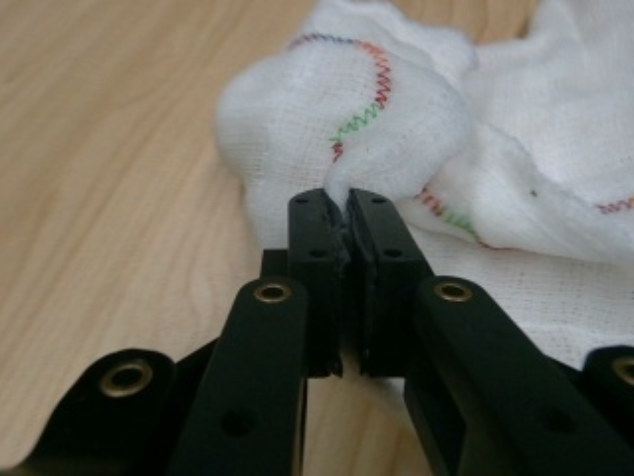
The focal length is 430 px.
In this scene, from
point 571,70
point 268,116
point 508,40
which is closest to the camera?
point 268,116

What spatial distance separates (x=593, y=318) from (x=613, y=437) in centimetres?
7.7

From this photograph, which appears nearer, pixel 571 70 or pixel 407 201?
pixel 407 201

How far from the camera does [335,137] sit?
0.11m

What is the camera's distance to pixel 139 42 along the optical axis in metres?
0.20

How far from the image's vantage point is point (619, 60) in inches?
5.95

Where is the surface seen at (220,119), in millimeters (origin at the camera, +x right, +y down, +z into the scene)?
(-28, -34, 125)

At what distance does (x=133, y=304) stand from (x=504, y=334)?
4.55 inches

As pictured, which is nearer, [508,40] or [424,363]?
[424,363]

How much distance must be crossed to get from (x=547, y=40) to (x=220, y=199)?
0.437 ft

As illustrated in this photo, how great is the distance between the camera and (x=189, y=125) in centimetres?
17.1

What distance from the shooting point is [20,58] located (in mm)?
199

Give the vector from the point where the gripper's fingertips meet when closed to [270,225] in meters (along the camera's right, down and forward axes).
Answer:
(-0.020, -0.006, 0.006)

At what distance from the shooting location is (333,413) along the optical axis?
12.0 centimetres

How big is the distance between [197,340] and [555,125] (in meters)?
0.14

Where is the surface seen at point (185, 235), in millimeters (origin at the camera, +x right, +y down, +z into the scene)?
(-46, -1, 149)

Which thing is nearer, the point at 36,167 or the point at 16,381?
the point at 16,381

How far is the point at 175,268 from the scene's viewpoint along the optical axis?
0.14m

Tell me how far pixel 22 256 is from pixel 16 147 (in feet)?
0.18

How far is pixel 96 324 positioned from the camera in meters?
0.14

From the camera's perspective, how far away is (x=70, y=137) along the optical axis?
0.571 ft

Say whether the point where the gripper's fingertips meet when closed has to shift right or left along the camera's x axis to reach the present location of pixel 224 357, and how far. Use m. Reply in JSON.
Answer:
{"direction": "left", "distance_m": 0.020}

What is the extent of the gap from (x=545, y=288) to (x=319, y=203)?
0.07 m

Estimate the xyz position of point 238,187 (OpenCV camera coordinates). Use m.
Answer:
(-0.029, -0.018, 0.156)

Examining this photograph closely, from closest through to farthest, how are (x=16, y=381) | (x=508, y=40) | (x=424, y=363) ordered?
(x=424, y=363), (x=16, y=381), (x=508, y=40)

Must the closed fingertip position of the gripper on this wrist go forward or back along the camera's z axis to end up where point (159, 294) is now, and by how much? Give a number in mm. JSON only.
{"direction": "forward", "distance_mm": 28}

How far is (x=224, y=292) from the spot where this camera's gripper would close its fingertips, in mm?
48
